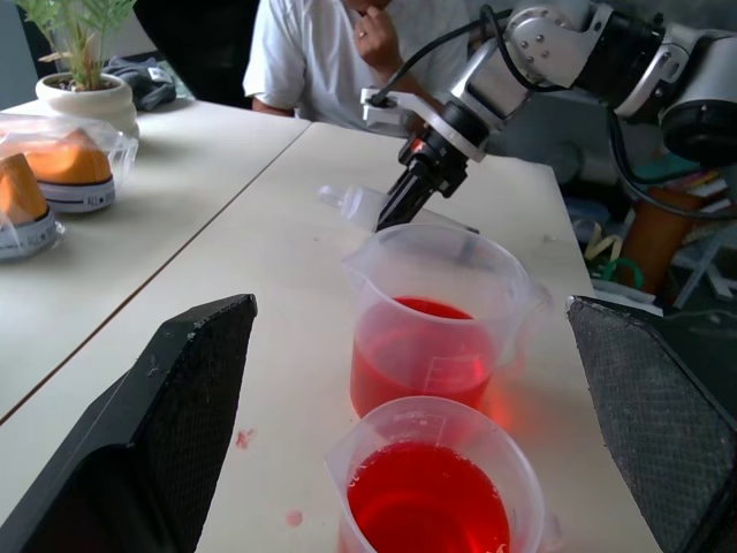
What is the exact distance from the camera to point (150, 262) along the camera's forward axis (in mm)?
375

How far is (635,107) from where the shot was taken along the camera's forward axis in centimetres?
33.0

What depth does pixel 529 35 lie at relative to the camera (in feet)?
1.047

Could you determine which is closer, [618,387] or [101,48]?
[618,387]

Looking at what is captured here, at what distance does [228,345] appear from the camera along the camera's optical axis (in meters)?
0.085

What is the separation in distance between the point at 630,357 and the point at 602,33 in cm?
32.2

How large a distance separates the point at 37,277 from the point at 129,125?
0.270 meters

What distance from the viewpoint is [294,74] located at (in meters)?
0.893

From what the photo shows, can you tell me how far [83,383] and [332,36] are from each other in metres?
0.813

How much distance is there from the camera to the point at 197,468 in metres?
0.070

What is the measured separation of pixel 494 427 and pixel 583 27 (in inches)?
11.42

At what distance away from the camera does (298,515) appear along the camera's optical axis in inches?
8.53

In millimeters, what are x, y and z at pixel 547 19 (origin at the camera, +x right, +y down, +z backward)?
(124, -181, -312)

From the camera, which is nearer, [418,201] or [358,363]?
[358,363]

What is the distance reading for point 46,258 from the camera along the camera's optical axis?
14.24 inches

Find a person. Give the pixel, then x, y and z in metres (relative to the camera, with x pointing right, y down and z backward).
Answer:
(334,57), at (-0.068, -0.436, -0.885)

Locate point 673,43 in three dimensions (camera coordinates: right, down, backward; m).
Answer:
(0.210, -0.163, -0.309)

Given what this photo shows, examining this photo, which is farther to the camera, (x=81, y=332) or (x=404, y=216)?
(x=404, y=216)
